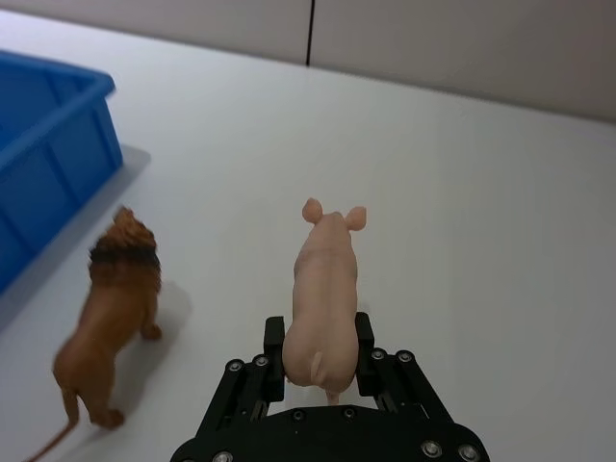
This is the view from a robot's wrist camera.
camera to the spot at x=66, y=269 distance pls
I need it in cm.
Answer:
The spot at x=66, y=269 sits about 23.9 cm away.
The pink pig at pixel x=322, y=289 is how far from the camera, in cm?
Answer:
Looks like 16.0 cm.
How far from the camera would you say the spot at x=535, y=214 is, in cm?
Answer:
I'd estimate 30.8 cm.
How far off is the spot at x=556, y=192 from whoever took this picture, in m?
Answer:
The spot at x=556, y=192 sits about 0.329 m away.
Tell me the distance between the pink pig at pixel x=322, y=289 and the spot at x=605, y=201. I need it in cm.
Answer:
30.7 cm or so.
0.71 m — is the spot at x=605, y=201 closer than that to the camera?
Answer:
Yes.
